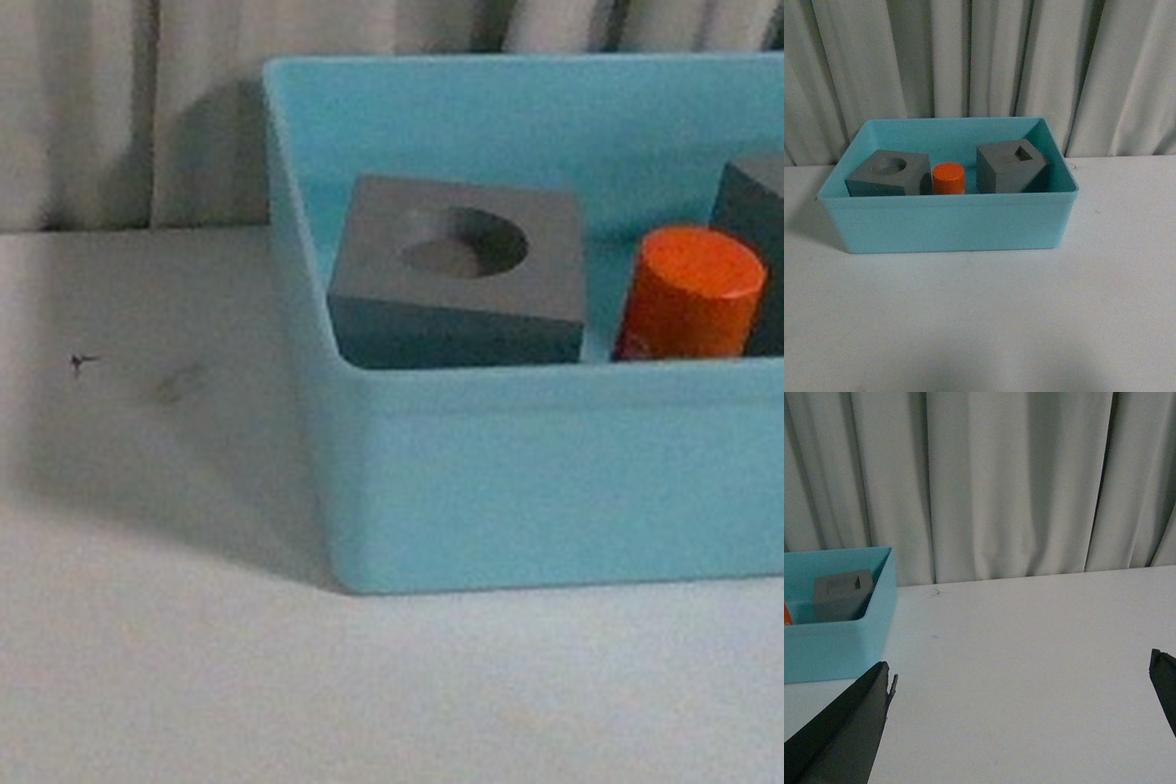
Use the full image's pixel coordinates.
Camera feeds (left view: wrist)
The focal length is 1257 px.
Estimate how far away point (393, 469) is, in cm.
39.5
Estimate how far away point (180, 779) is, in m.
0.377
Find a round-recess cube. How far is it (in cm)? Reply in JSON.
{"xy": [465, 274], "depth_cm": 47.3}
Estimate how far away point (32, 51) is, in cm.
58.3
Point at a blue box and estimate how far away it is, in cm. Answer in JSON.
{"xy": [682, 465], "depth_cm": 40.4}
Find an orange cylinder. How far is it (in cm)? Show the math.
Position in the image: (688, 293)
Edges: (630, 285), (758, 315)
Size in the image = √((758 − 630)² + (315 − 285)²) = 131 px
Actual size ≈ 4.6 cm
Distance from the camera = focal length × actual size / size in the image = 1257 × 4.6 / 131 = 44.1 cm
